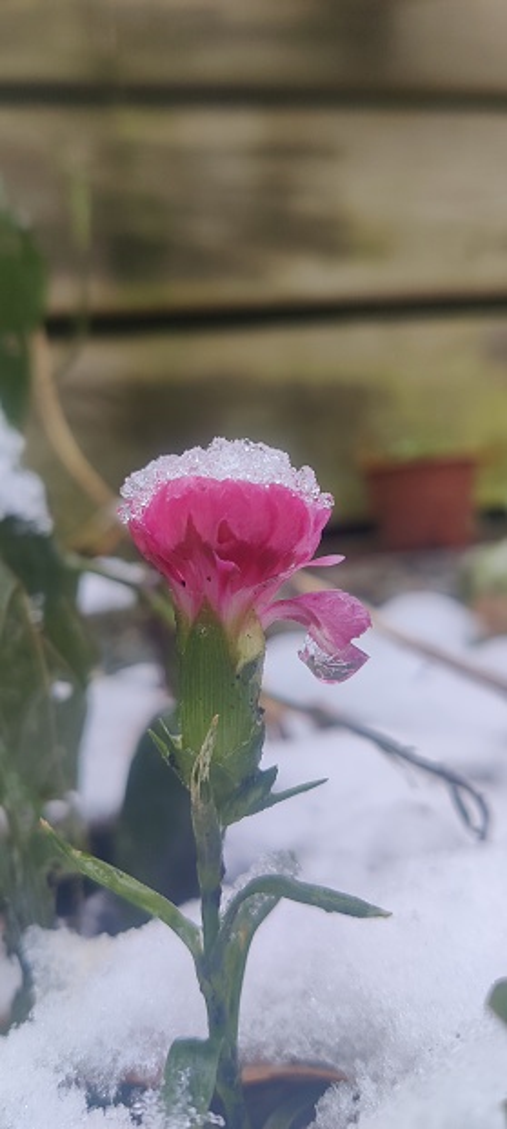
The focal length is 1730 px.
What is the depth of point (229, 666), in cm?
24.5
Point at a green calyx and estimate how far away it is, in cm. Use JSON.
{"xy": [222, 697], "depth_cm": 24.5}
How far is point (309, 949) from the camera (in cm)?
28.8
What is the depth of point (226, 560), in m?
0.23
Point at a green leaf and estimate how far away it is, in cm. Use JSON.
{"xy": [304, 897], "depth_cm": 25.1}
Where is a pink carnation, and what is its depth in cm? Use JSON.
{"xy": [244, 544], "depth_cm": 23.4}
